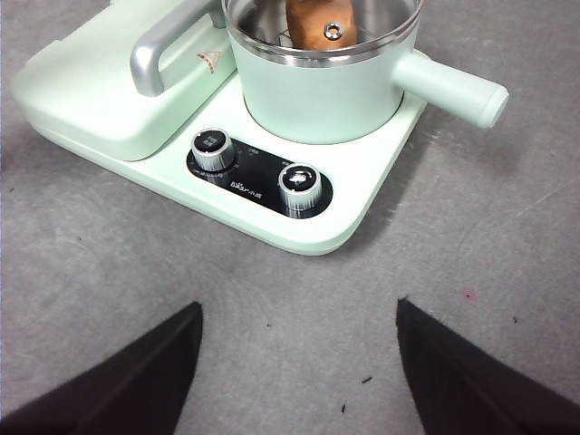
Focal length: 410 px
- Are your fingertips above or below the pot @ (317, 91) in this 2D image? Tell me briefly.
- The fingertips appear below the pot @ (317, 91) in the 2D image.
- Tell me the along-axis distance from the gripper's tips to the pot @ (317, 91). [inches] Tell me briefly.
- About 8.7 in along the axis.
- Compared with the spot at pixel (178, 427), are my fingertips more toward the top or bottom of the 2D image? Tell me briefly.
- The fingertips are closer to the top edge than the spot at pixel (178, 427).
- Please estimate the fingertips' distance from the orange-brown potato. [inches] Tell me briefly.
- It measures 10.8 in.
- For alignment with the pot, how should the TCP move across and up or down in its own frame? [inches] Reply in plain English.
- 0.6 in to the right and 1.9 in up to line up with the pot.
